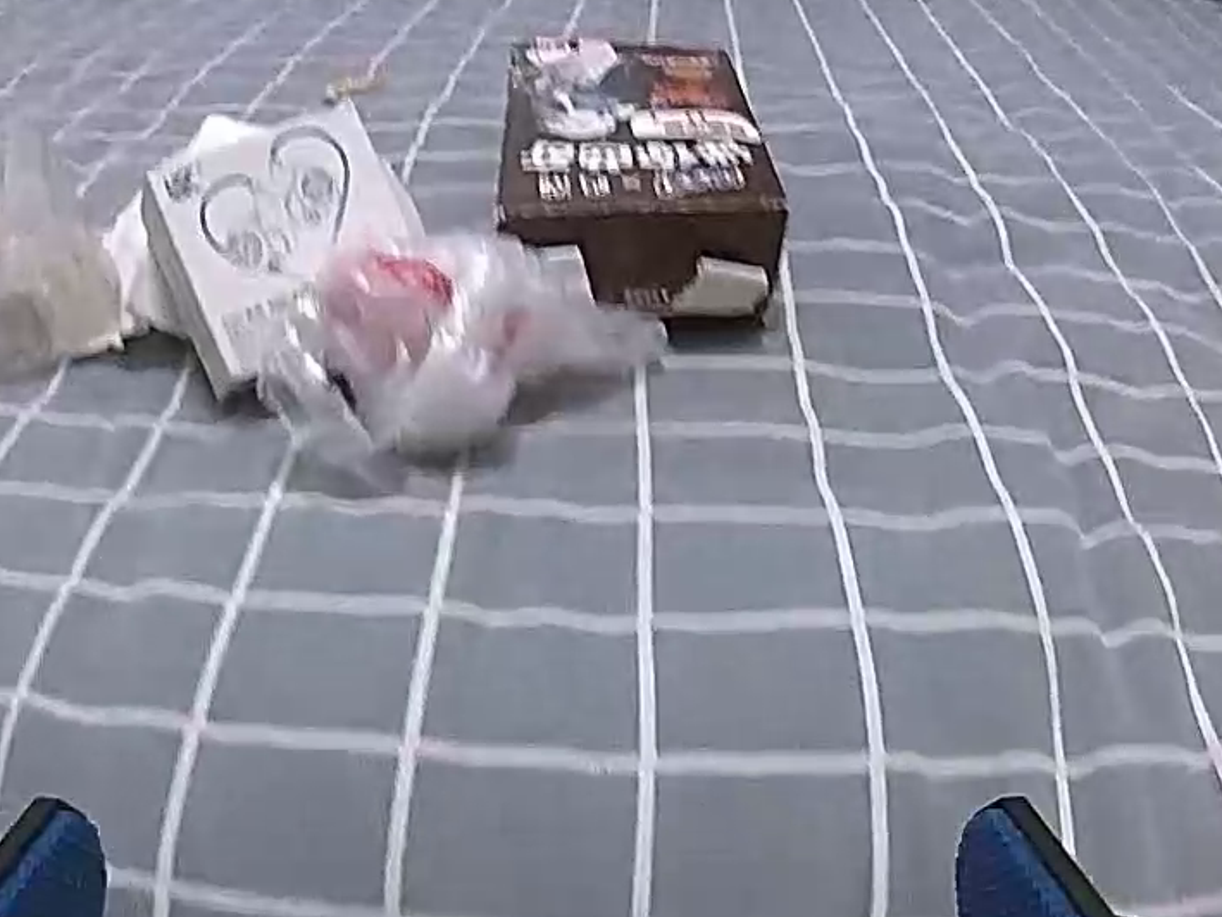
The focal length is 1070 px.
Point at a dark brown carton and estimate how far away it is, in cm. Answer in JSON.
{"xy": [633, 149], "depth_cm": 33.9}
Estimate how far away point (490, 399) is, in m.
0.277
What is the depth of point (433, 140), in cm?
45.6
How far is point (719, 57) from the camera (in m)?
0.406
